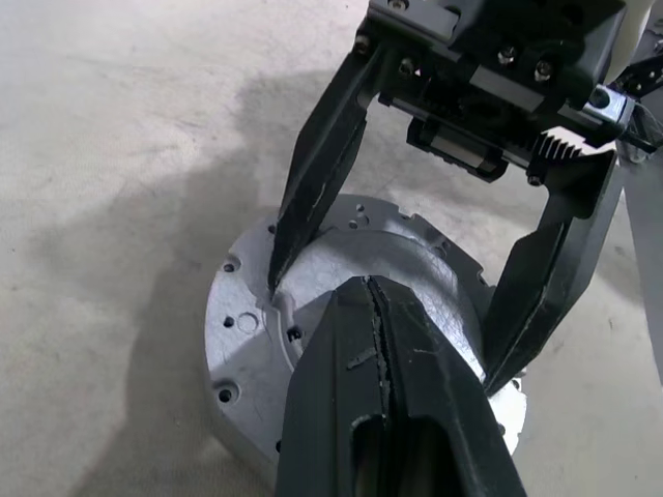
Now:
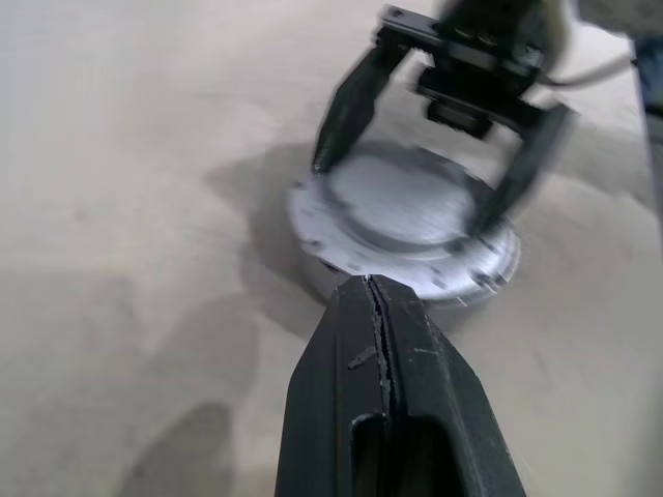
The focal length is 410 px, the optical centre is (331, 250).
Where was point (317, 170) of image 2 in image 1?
moved
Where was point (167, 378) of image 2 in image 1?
out of view
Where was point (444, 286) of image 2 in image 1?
hidden
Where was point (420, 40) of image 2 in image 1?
moved
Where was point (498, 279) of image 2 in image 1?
hidden
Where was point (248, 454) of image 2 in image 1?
out of view
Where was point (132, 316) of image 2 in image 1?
out of view
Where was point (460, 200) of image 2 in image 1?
moved
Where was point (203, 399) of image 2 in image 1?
out of view
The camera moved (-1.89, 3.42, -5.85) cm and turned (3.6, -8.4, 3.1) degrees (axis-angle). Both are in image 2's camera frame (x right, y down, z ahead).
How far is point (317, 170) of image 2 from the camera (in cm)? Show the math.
Same point in image 1: it moved, so can't triangulate
Depth: about 17.9 cm
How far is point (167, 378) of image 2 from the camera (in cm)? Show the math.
Same point in image 1: out of view, so can't triangulate
Depth: about 14.1 cm
